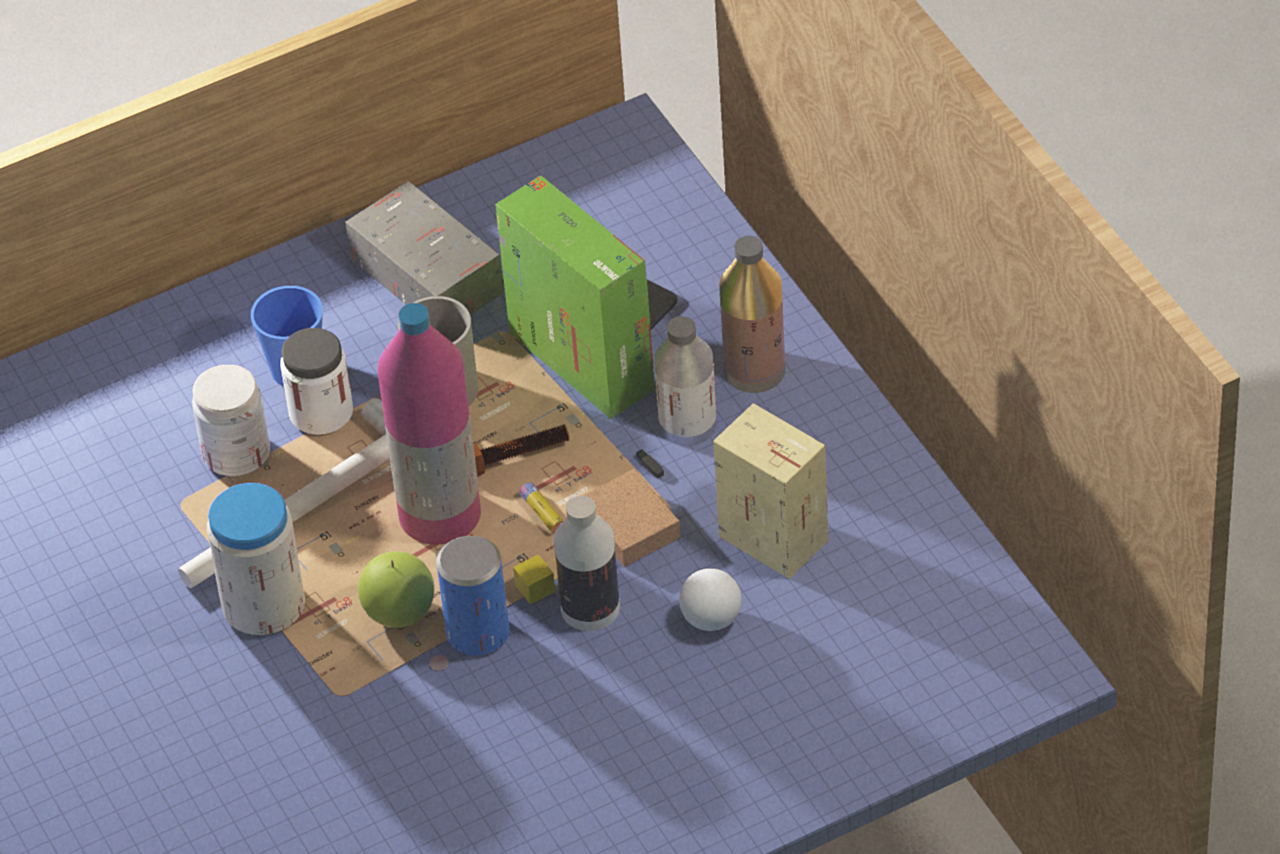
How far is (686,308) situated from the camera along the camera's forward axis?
5.009 m

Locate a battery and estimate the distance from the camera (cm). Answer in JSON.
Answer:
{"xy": [541, 506], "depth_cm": 480.7}

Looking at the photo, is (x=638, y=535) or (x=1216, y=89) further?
(x=1216, y=89)

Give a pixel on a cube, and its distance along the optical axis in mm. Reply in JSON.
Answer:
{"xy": [534, 579], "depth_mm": 4725}

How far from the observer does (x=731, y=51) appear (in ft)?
17.136

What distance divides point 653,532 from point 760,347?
250 millimetres

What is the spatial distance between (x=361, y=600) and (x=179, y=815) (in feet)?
0.980

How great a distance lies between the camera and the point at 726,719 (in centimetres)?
463.1

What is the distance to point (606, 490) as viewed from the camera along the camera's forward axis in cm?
480.3

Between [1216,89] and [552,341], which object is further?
[1216,89]

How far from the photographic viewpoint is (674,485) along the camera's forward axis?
4.841 m

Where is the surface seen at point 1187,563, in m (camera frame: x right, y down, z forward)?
(0.551, 0.137, 4.593)

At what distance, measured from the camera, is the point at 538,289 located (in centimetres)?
487.3

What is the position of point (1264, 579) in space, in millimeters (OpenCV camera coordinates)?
(776, 190, 5672)

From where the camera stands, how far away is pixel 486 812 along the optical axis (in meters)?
4.570

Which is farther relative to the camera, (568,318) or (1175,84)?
(1175,84)

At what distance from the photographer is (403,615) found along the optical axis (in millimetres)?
4689

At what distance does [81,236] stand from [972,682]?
3.766 feet

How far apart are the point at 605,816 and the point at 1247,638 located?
1.318m
